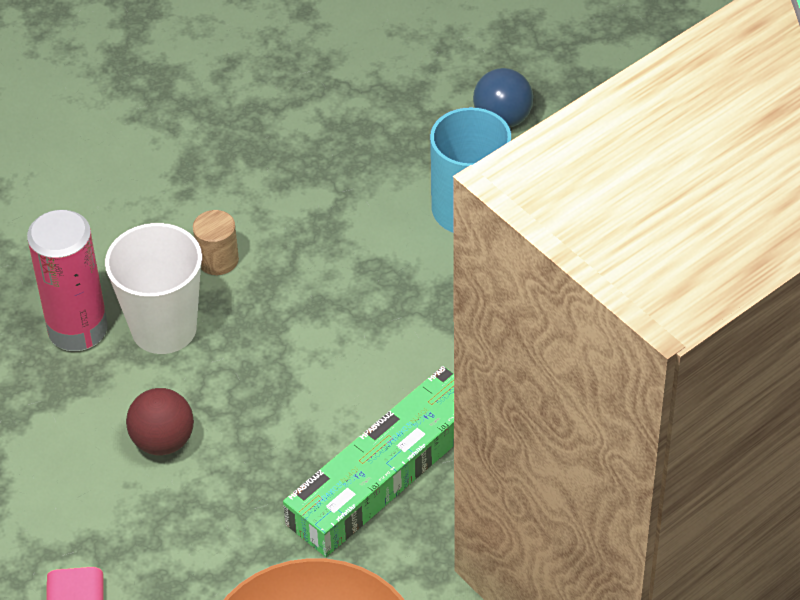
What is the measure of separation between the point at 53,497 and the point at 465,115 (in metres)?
0.505

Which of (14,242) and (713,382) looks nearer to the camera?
(713,382)

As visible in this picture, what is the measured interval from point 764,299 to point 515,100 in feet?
2.430

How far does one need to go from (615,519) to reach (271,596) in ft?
1.204

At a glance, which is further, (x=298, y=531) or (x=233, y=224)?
(x=233, y=224)

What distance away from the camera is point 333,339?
6.726 feet

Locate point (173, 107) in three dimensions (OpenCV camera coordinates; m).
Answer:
(-0.217, -0.185, 2.237)

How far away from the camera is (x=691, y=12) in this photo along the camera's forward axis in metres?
2.308

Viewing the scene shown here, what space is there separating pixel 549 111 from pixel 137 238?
1.450 feet

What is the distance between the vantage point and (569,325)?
151.1 centimetres

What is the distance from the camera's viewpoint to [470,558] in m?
1.852

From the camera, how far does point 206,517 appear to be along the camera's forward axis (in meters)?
1.931

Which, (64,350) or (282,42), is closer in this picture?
(64,350)

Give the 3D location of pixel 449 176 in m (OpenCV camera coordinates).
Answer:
(0.044, -0.110, 2.072)

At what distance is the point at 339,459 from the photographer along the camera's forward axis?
1922 millimetres

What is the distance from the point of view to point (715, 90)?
1579 mm

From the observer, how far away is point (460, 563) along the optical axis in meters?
1.874
